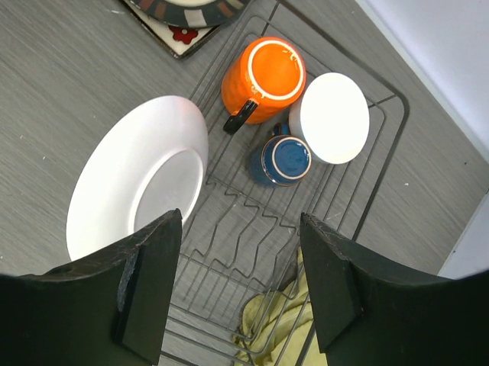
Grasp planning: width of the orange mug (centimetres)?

7.7 centimetres

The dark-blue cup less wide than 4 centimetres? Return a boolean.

false

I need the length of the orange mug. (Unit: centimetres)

11.3 centimetres

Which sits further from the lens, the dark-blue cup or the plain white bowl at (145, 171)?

the dark-blue cup

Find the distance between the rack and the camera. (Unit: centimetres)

42.7 centimetres

